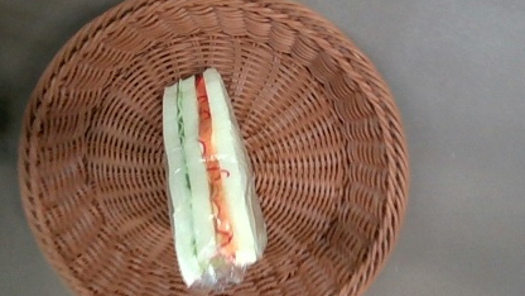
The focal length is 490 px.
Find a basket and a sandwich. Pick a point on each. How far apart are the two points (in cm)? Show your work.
Basket: at (327, 133), depth ≈ 39.9 cm
Sandwich: at (212, 182), depth ≈ 32.2 cm
Difference across the image ≈ 9.4 cm
Depth difference = 39.9 - 32.2 = 7.7 cm
Total distance = sqrt(difference across the image^2 + depth difference^2) = sqrt(9.4^2 + 7.7^2) = 12.2 cm
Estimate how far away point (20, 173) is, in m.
0.369
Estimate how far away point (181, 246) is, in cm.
30.8
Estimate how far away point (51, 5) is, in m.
0.394
